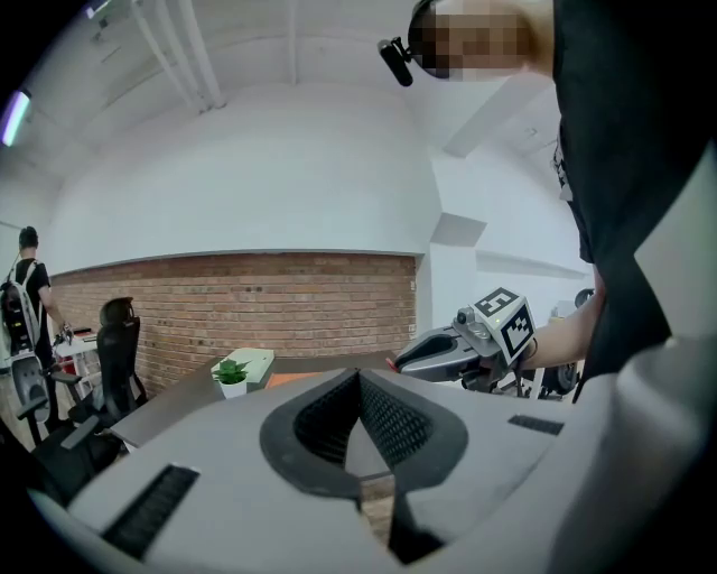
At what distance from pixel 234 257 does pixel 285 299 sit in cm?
45.6

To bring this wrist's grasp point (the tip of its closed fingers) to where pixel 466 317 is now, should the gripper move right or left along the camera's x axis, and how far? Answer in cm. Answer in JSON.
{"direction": "right", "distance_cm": 15.6}

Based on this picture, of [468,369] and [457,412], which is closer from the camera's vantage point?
[457,412]

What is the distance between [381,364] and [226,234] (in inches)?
47.87

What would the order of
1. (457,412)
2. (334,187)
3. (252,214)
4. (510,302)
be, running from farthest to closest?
(334,187), (252,214), (510,302), (457,412)

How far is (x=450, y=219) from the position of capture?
0.918 metres

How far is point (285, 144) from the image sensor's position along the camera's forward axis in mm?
925

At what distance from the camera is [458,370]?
0.192m

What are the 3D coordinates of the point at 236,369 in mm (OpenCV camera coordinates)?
(-484, 328, 549)

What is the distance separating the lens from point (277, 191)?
0.912m

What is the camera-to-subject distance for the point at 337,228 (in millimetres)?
980

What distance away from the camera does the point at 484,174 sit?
1277mm

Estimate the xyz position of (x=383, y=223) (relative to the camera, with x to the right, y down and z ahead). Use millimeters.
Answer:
(160, -407, 1040)

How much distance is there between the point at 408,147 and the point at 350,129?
48.3 cm

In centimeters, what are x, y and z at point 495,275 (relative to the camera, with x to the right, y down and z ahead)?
(133.5, -11.5, 138.7)

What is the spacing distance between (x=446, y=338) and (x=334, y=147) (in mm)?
1345

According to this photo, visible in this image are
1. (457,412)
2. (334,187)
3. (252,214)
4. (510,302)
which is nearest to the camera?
(457,412)

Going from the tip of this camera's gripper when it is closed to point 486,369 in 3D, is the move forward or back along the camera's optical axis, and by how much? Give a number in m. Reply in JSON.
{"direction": "forward", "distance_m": 0.079}

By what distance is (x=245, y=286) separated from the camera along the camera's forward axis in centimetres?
98.6

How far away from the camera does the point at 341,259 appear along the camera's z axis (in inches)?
44.19

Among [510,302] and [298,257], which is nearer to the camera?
[510,302]

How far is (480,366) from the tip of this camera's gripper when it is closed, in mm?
184

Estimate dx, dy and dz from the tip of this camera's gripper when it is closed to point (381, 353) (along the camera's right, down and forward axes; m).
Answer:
(0.148, 0.406, 1.003)

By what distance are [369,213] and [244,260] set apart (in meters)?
0.870

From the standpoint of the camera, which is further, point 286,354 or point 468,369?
point 286,354

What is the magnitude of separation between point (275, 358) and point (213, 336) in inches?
18.32

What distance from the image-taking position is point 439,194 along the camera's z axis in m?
0.885
